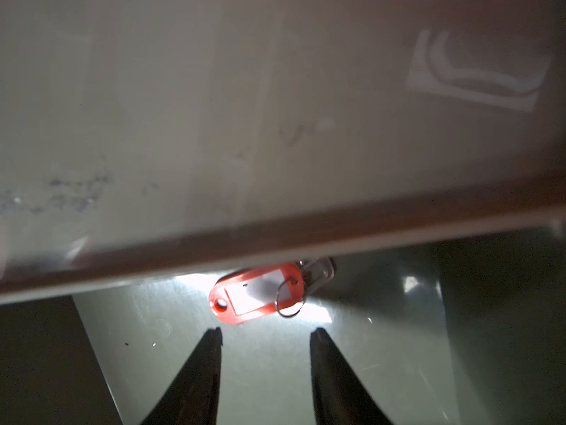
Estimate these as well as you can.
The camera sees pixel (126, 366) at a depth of 13 cm.
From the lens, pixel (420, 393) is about 12 cm away.
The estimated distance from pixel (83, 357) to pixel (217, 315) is 8 cm.
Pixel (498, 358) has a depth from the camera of 9 cm.
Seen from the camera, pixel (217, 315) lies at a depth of 12 cm.
